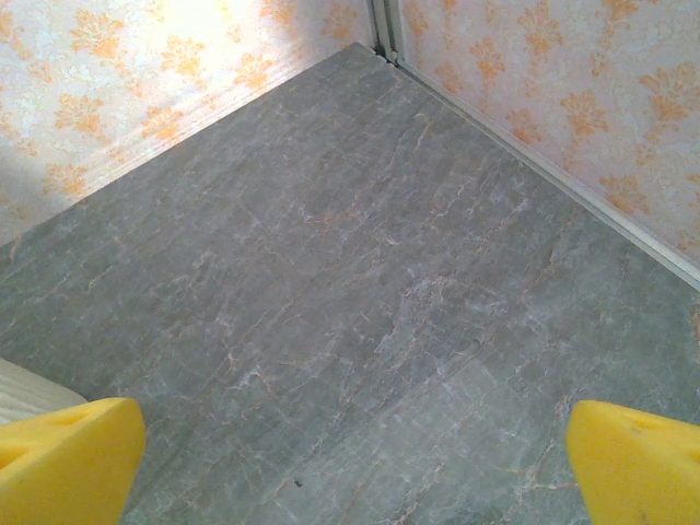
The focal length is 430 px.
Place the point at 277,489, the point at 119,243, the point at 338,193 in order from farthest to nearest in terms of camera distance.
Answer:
the point at 119,243 > the point at 338,193 > the point at 277,489

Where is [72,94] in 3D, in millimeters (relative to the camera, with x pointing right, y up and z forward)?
(-328, 191, 492)

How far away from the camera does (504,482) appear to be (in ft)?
1.01

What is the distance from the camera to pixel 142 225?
0.53 metres

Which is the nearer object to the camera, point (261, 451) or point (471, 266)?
point (261, 451)

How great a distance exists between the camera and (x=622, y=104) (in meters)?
0.38

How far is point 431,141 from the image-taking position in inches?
19.62

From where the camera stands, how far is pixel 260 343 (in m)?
0.41

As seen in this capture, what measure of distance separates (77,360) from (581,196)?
0.57 m

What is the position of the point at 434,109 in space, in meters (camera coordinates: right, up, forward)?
(0.099, 0.184, 0.525)

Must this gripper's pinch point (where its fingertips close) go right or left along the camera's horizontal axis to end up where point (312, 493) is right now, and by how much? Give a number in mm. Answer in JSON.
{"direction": "left", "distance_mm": 33}

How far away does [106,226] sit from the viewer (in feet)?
1.76

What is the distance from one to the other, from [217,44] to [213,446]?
1.546 feet

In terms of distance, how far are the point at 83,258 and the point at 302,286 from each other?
0.959ft

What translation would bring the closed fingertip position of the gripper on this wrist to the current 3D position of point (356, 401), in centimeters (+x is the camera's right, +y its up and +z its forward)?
(0.1, -8.5, 26.6)

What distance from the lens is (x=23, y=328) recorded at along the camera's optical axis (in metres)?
0.48

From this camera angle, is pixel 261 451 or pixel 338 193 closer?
pixel 261 451

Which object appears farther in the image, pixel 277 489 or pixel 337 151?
pixel 337 151

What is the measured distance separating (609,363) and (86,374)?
482 millimetres

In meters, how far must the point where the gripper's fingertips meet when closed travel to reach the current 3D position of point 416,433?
0.27

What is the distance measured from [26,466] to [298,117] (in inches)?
21.80

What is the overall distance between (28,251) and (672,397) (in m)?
0.70

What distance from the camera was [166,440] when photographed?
0.38m

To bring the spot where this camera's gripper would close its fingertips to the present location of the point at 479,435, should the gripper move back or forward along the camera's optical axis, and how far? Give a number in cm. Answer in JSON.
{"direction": "forward", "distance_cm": 23.3}

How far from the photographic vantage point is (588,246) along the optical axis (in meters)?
0.39

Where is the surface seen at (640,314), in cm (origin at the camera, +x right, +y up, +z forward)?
(23.5, -4.6, 34.8)

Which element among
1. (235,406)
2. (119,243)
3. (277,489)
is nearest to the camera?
(277,489)
